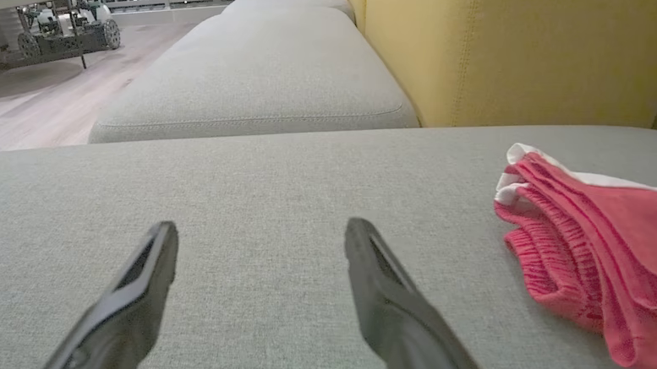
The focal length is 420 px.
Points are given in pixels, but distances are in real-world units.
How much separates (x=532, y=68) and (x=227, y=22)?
0.946 metres

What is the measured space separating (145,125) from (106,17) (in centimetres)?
282.5

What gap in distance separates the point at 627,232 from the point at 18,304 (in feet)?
1.149

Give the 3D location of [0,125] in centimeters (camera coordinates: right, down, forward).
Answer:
(-140.2, -26.0, 157.9)

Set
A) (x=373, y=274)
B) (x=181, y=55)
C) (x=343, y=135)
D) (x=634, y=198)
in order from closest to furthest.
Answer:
(x=373, y=274) → (x=634, y=198) → (x=343, y=135) → (x=181, y=55)

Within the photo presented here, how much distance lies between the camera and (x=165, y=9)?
12.312 feet

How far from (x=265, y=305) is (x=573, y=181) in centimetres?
19.6

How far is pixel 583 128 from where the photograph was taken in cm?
52.7

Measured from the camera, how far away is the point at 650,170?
0.418 metres

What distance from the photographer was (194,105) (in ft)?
2.194

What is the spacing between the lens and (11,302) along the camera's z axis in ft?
0.776

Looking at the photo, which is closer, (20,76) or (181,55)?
(181,55)

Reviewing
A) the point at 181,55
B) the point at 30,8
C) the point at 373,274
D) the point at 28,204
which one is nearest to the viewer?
the point at 373,274

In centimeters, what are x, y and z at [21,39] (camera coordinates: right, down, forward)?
(-209.6, -101.3, 256.0)

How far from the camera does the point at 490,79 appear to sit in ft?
2.068

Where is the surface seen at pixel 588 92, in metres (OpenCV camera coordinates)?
(0.354, -0.126, 0.640)

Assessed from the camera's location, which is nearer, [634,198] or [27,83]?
[634,198]

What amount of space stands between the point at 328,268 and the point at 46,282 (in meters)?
0.190

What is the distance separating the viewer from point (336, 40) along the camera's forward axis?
1026mm

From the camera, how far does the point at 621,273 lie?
0.716 feet

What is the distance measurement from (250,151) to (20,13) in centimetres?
320.5

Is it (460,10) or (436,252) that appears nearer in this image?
(436,252)

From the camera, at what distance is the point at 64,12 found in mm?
2654
